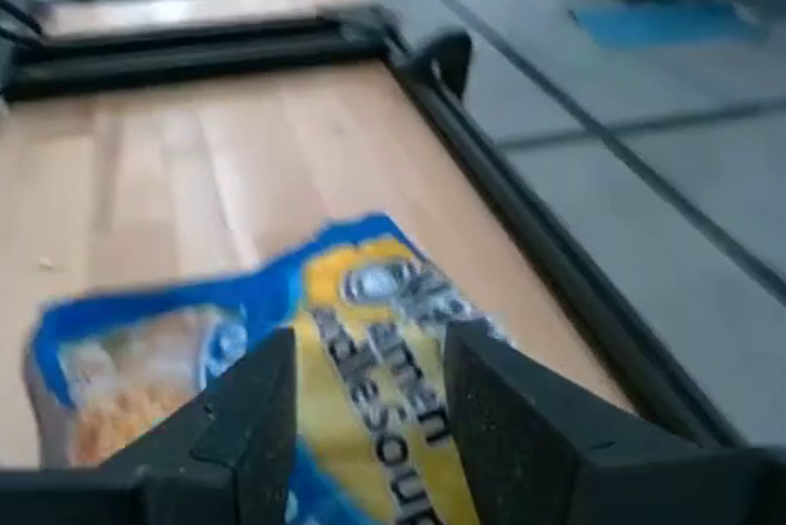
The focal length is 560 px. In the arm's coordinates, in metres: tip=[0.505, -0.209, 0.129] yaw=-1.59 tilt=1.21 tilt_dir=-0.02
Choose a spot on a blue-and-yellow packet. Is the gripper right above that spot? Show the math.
Blue-and-yellow packet: pixel (334, 349)
Going straight down, the gripper lands at: (360, 425)
Gap right in the picture ≈ -0.005 m
Gap up in the picture ≈ 0.021 m
Picture right, in the arm's axes = (cos(yaw), sin(yaw)) = (cos(-1.59), sin(-1.59)) = (-0.019, -1.000)
Picture up, in the arm's axes = (-sin(yaw), cos(yaw)) = (1.000, -0.019)
Move = gap right × picture right + gap up × picture up = -0.005 × (-0.019, -1.000) + 0.021 × (1.000, -0.019) = (0.021, 0.005) m
Goal = tip + move = (0.505, -0.209) + (0.021, 0.005) = (0.526, -0.204) m
Distance to move = √(0.021² + 0.005²) = 0.022 m
Lined up (within 0.02 m)? 0.022 ≥ 0.02, so no
